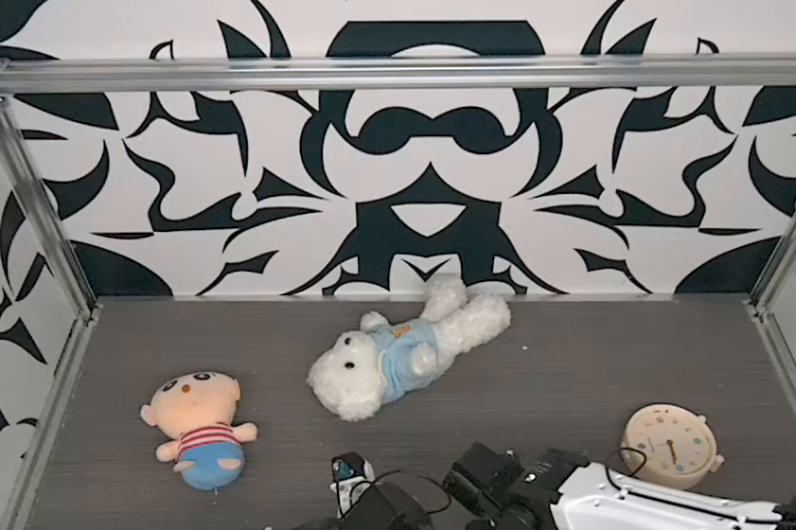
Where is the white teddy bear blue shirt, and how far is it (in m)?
(365, 367), 1.024 m
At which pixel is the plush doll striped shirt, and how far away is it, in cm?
(201, 407), 99.0 cm
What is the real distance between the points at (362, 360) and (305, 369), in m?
0.12
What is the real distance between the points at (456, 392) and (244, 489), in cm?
34.6
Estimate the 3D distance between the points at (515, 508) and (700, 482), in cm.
47.3
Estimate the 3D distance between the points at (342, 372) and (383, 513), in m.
0.42
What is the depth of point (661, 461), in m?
1.00
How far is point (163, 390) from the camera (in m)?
1.00
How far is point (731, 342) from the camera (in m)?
1.21
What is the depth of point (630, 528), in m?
0.57
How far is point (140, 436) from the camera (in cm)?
100.1
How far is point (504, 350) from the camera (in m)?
1.08
